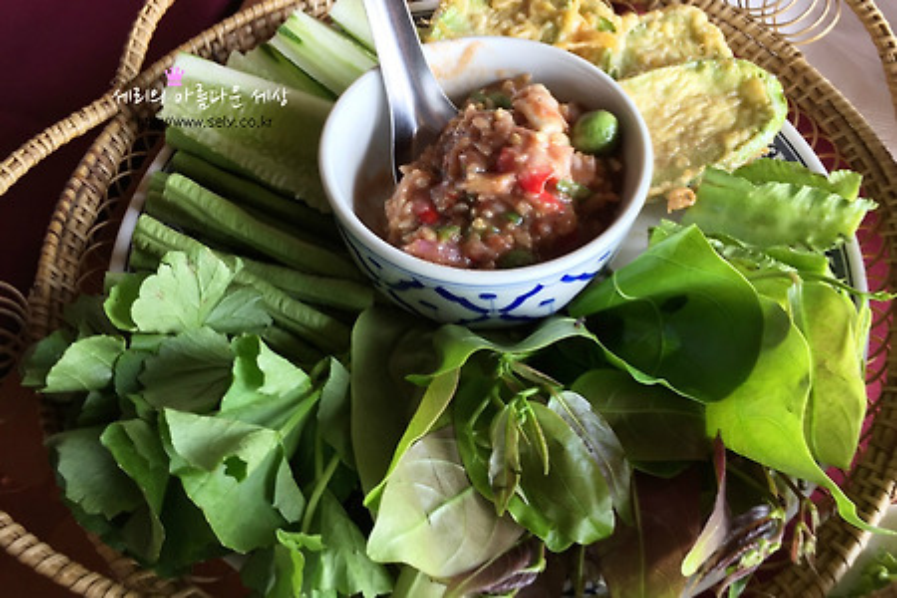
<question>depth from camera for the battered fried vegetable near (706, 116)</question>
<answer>0.451m.</answer>
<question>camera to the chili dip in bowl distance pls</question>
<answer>0.397m.</answer>
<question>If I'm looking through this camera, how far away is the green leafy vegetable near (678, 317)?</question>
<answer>0.400m.</answer>
